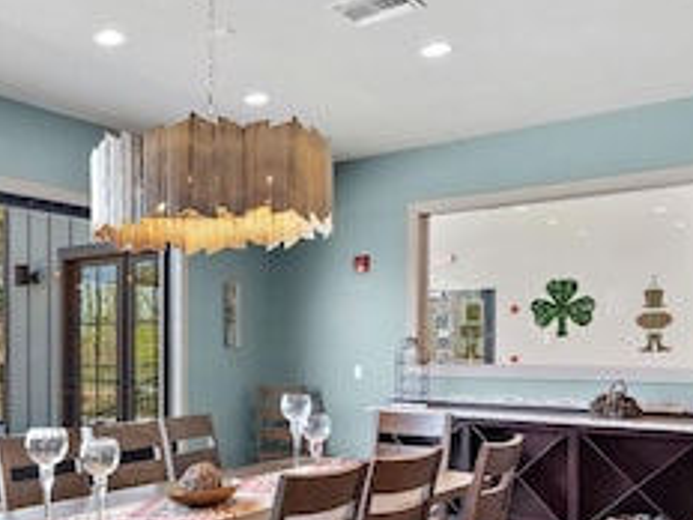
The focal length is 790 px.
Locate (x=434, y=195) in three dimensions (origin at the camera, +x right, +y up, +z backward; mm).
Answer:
(570, 453, -6391)

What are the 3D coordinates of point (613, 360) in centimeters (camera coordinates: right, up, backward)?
(168, -71, -589)

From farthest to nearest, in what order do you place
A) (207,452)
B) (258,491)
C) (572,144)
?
(572,144), (207,452), (258,491)

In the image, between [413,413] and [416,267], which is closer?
[413,413]

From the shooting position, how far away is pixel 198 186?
251 centimetres

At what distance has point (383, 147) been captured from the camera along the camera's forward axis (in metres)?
6.43

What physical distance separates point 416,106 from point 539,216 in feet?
4.54

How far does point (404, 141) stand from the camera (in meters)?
6.31

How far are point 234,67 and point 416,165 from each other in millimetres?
2315

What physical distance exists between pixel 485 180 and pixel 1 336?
4.29m

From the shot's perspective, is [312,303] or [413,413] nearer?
[413,413]

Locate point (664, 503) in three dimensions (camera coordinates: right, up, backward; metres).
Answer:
(1.83, -1.51, -5.34)

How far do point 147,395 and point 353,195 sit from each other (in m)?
2.32

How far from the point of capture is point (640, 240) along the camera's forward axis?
5.94 meters

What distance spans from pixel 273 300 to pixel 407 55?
9.66ft

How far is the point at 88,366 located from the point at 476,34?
3625 mm

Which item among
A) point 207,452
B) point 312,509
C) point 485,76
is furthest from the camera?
point 485,76

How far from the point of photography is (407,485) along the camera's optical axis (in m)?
2.46

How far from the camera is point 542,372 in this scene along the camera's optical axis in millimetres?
6003

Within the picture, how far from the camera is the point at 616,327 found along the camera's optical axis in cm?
593

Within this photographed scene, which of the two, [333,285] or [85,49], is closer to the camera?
[85,49]

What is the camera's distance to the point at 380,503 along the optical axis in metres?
2.40

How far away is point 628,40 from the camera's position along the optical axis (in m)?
4.60
